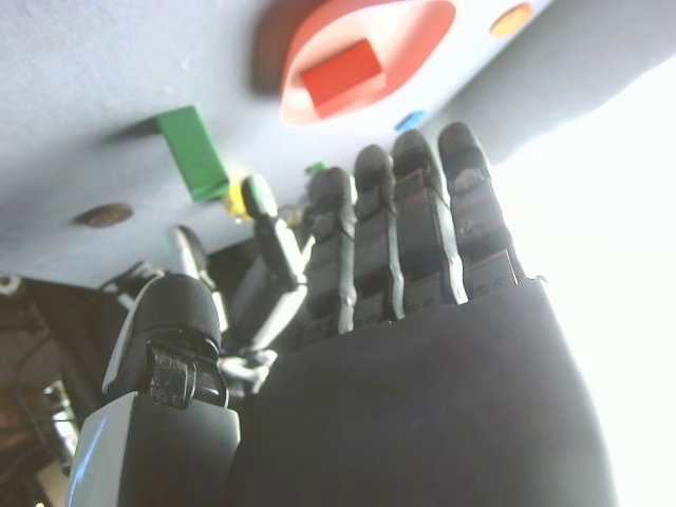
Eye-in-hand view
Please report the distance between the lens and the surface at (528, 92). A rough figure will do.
About 17 in.
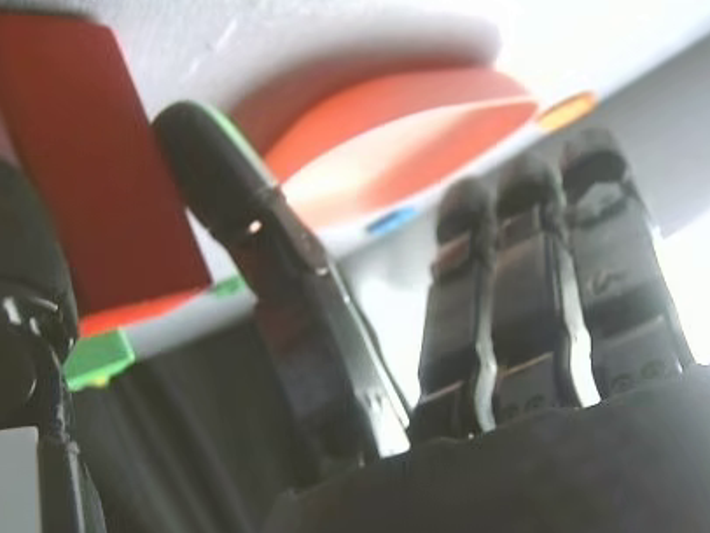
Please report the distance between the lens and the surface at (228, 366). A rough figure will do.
About 33 in.
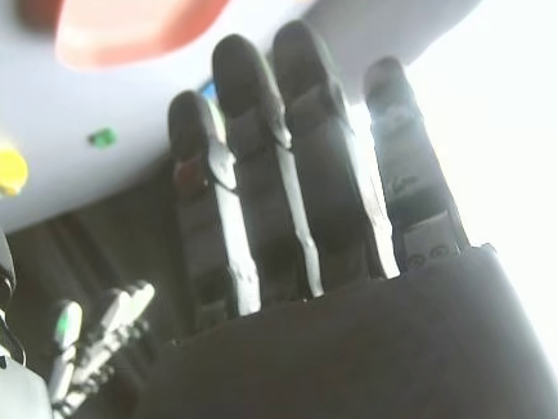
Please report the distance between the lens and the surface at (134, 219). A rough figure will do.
About 34 in.
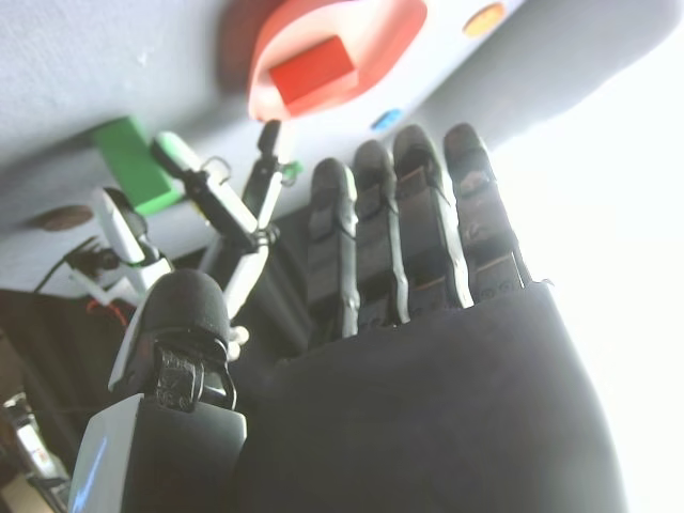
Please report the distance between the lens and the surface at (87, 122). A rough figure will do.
About 9 in.
